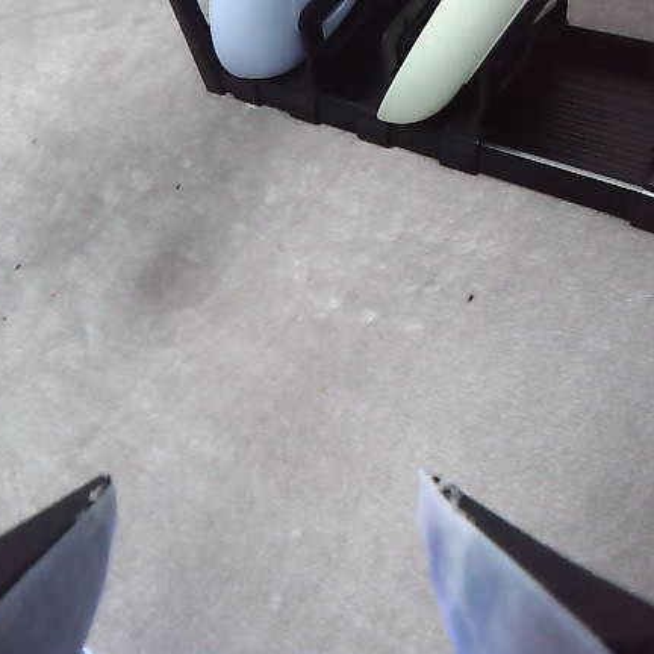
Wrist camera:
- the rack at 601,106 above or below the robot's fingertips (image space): above
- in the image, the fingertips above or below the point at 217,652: above
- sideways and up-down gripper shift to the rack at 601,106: right: 189 millimeters, then up: 66 millimeters
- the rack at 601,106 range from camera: 401 millimeters
